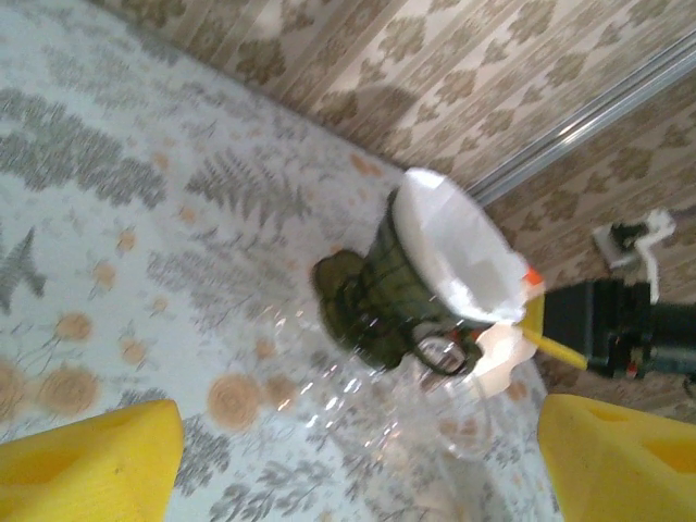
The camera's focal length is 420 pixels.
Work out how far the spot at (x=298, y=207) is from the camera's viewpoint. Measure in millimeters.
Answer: 487 millimeters.
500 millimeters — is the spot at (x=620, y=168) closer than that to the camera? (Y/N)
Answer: N.
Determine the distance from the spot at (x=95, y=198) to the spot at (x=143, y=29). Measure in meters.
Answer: 0.252 meters.
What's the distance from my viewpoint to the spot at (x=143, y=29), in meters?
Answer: 0.456 meters.
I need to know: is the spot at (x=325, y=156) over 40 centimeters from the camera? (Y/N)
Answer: Y.
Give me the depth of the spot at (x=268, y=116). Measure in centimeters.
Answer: 53.7 centimeters.
